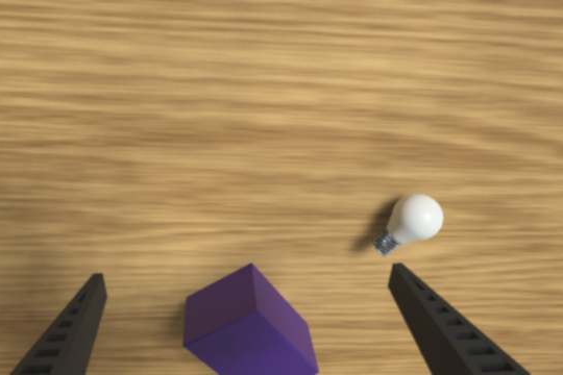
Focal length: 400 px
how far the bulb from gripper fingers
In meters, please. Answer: 0.102 metres.
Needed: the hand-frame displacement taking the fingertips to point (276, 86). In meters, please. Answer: 0.017 metres right, 0.049 metres up and 0.070 metres forward.
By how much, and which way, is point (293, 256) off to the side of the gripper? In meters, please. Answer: 0.033 metres right.
